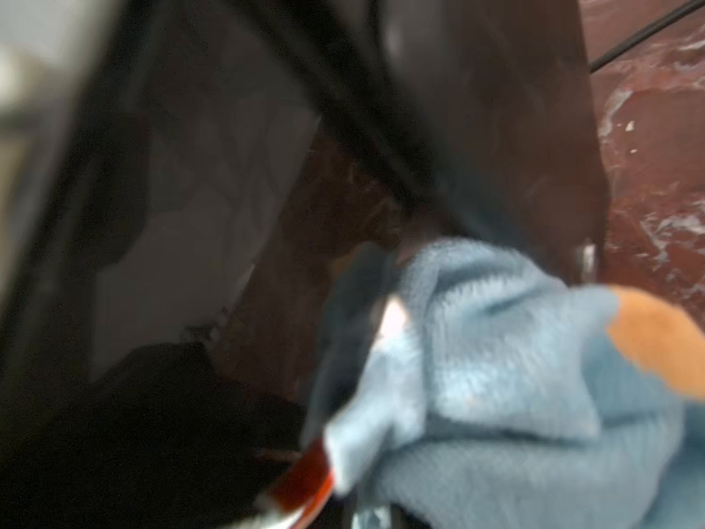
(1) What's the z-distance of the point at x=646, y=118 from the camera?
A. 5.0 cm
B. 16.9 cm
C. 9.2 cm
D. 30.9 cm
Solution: B. 16.9 cm
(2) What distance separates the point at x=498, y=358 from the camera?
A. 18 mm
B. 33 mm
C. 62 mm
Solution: C. 62 mm
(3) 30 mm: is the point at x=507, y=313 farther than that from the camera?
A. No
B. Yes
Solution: B. Yes
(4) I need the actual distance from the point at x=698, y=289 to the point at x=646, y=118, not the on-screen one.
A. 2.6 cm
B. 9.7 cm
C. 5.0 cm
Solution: B. 9.7 cm
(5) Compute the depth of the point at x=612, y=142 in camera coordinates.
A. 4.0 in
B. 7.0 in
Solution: B. 7.0 in
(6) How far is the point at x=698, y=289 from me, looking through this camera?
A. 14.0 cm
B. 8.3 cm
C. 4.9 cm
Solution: A. 14.0 cm
